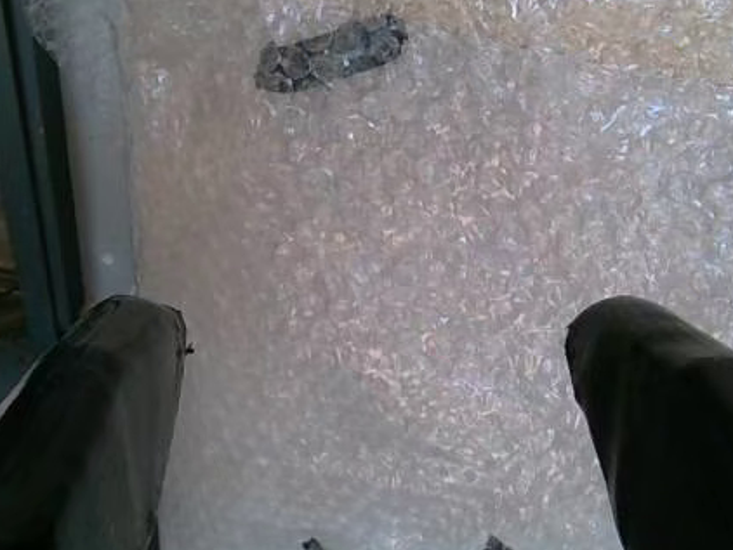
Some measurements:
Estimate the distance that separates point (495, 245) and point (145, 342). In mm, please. 186 mm
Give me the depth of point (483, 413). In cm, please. 28.3 cm
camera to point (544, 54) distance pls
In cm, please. 22.5 cm
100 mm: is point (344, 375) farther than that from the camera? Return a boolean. True
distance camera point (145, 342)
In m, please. 0.083 m
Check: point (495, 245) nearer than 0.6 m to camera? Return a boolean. True
